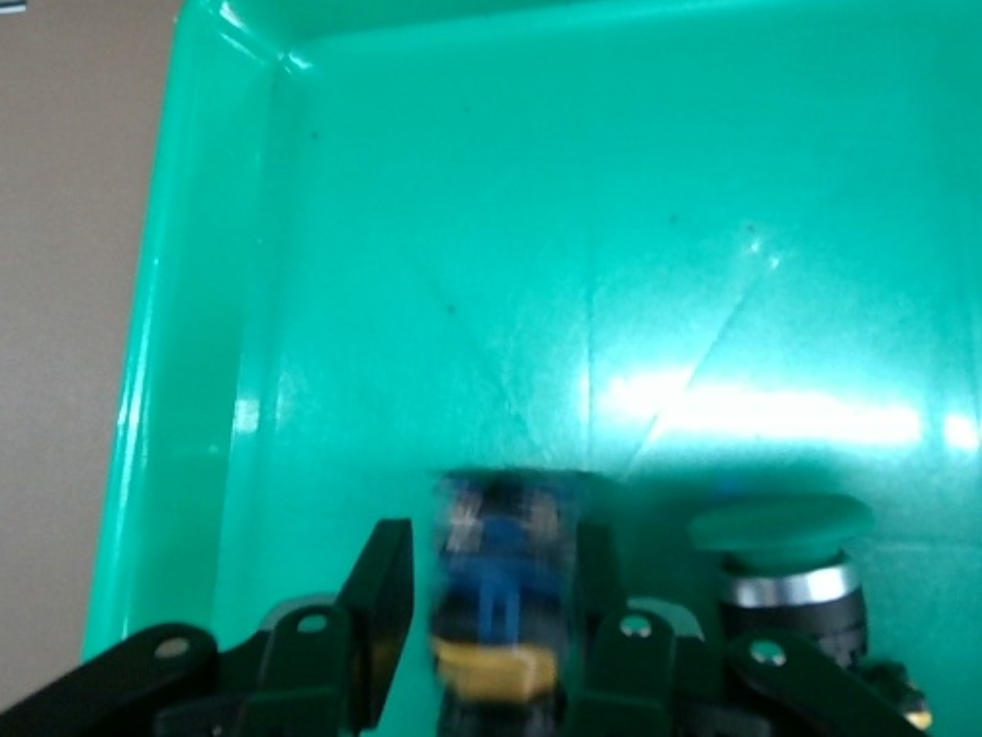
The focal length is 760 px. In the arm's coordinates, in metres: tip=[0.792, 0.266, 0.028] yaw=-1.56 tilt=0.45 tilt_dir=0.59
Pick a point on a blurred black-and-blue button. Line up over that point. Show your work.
Blurred black-and-blue button: pixel (503, 573)
Spot straight below the gripper: (496, 569)
Offset right in the picture ≈ 0.009 m
Offset up in the picture ≈ 0.002 m
Picture right, in the arm's axes = (cos(yaw), sin(yaw)) = (cos(-1.56), sin(-1.56)) = (0.011, -1.000)
Picture up, in the arm's axes = (-sin(yaw), cos(yaw)) = (1.000, 0.011)
Move = offset right · picture right + offset up · picture up = 0.009 · (0.011, -1.000) + 0.002 · (1.000, 0.011) = (0.002, -0.009) m
New position = tip + move = (0.792, 0.266) + (0.002, -0.009) = (0.794, 0.257) m
Distance to move = √(0.002² + (-0.009)²) = 0.009 m
Already lined up (within 0.02 m)? 0.009 < 0.02, so yes
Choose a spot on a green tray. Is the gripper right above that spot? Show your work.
Green tray: pixel (701, 176)
Spot straight below the gripper: (496, 569)
Offset right in the picture ≈ 0.048 m
Offset up in the picture ≈ 0.096 m
Picture right, in the arm's axes = (cos(yaw), sin(yaw)) = (cos(-1.56), sin(-1.56)) = (0.011, -1.000)
Picture up, in the arm's axes = (-sin(yaw), cos(yaw)) = (1.000, 0.011)
Move = offset right · picture right + offset up · picture up = 0.048 · (0.011, -1.000) + 0.096 · (1.000, 0.011) = (0.097, -0.047) m
New position = tip + move = (0.792, 0.266) + (0.097, -0.047) = (0.889, 0.219) m
Distance to move = √(0.097² + (-0.047)²) = 0.108 m
Lined up (within 0.02 m)? 0.108 ≥ 0.02, so no
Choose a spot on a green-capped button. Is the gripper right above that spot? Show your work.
Green-capped button: pixel (789, 558)
Spot straight below the gripper: (496, 569)
Offset right in the picture ≈ 0.061 m
Offset up in the picture ≈ 0.002 m
Picture right, in the arm's axes = (cos(yaw), sin(yaw)) = (cos(-1.56), sin(-1.56)) = (0.011, -1.000)
Picture up, in the arm's axes = (-sin(yaw), cos(yaw)) = (1.000, 0.011)
Move = offset right · picture right + offset up · picture up = 0.061 · (0.011, -1.000) + 0.002 · (1.000, 0.011) = (0.003, -0.061) m
New position = tip + move = (0.792, 0.266) + (0.003, -0.061) = (0.795, 0.205) m
Distance to move = √(0.003² + (-0.061)²) = 0.061 m
Lined up (within 0.02 m)? 0.061 ≥ 0.02, so no
